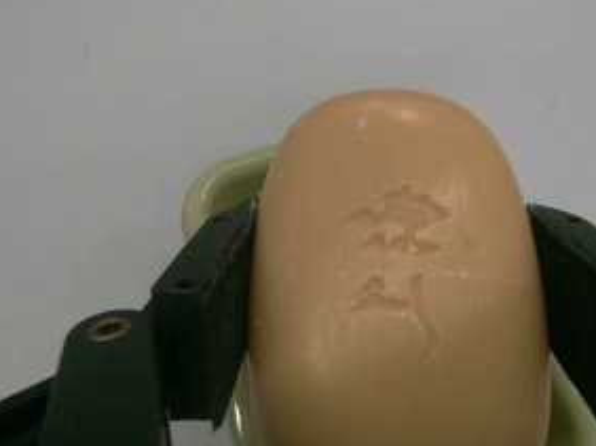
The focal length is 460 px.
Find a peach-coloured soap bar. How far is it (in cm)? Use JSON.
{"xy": [400, 341], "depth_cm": 7.1}
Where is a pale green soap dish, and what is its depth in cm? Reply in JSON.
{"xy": [229, 184], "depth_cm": 14.2}
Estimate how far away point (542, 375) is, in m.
0.077
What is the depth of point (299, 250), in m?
0.079
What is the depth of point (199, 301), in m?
0.066
